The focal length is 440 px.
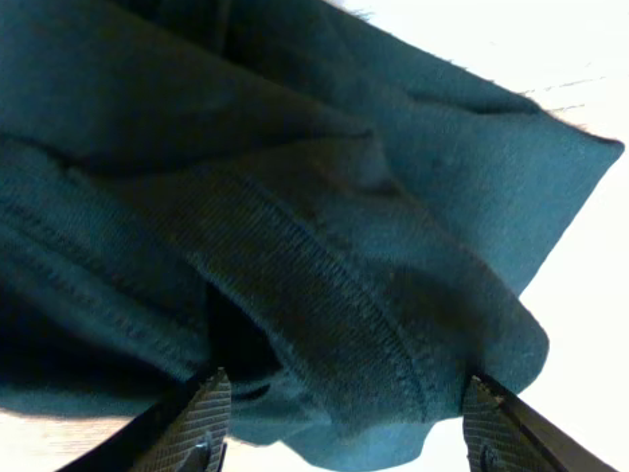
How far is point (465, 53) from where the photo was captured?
0.503ft

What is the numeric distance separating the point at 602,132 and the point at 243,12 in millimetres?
143

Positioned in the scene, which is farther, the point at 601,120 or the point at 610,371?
the point at 610,371

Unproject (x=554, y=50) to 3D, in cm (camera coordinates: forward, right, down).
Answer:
(15.1, 8.7, -6.8)

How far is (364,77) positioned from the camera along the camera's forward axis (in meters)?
0.154

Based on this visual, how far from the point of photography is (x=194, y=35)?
5.92 inches

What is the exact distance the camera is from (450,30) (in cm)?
15.0

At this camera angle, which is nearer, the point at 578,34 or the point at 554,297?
the point at 578,34

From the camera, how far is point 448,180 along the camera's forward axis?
0.524ft

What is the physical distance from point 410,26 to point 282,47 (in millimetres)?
45

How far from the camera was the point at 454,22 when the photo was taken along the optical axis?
0.149 meters

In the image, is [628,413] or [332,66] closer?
[332,66]

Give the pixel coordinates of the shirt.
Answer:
(320,223)

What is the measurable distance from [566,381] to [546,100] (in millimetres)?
157

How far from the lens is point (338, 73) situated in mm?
153

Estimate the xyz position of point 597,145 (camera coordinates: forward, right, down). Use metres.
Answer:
(0.162, 0.111, -0.035)

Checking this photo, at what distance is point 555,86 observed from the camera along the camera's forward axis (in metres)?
0.157
